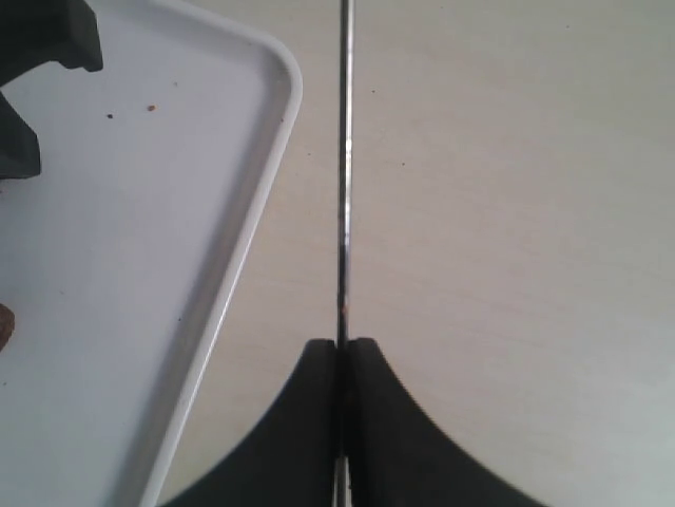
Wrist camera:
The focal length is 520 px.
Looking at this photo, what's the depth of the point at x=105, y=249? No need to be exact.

About 24 cm.

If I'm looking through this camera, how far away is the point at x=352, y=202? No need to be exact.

About 27 cm.

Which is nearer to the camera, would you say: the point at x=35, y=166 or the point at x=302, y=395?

The point at x=302, y=395.

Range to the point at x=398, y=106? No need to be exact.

About 28 cm.

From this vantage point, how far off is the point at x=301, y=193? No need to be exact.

About 26 cm.

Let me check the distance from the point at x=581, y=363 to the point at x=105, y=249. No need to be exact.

About 24 cm.

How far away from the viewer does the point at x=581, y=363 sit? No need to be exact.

About 27 cm.

